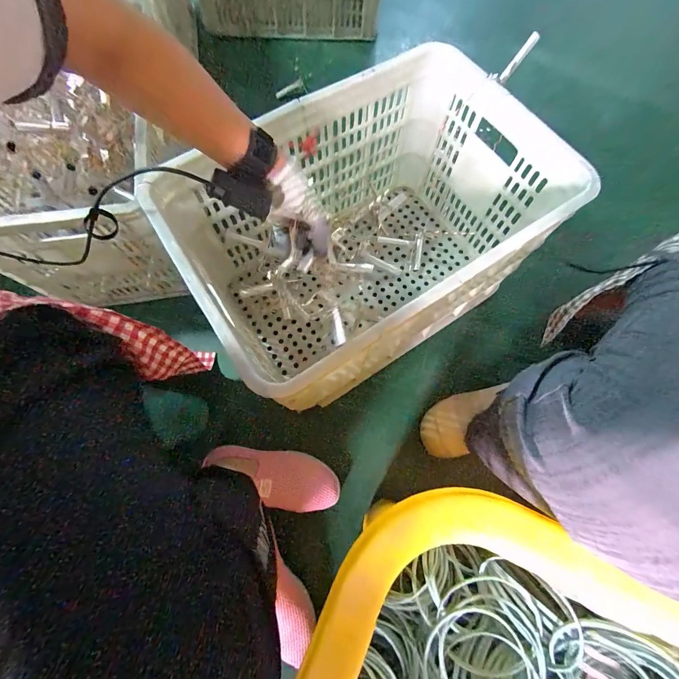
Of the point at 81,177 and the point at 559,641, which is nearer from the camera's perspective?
the point at 559,641

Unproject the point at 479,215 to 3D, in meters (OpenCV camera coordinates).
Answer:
(0.273, -0.241, 0.631)

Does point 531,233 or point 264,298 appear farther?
point 264,298

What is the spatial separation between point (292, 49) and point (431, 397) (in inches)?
44.28

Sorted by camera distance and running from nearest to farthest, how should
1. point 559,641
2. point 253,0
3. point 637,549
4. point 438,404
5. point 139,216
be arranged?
point 637,549 < point 559,641 < point 139,216 < point 438,404 < point 253,0

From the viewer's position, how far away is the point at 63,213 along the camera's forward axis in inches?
16.94

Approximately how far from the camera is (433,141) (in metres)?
0.635

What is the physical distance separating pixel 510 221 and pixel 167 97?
21.33 inches

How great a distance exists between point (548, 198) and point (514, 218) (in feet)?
0.235

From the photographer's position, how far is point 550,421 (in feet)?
0.666

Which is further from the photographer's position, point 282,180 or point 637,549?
point 282,180

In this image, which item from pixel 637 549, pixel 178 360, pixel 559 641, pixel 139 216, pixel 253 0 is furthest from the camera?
pixel 253 0

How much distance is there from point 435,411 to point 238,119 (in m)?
0.521

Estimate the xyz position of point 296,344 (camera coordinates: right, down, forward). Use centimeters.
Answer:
(-8.5, 1.0, 63.4)

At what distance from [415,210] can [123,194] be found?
1.877 ft

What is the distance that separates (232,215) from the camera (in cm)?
54.4

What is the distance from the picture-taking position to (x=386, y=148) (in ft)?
2.096

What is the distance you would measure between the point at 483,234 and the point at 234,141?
49.0cm

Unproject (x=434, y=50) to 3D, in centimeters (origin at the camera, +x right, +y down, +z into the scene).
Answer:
(14.8, -44.9, 50.5)

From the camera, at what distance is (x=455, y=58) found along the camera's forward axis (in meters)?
0.501

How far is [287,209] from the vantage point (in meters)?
0.430

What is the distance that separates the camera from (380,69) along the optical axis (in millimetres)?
506

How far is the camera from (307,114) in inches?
18.97
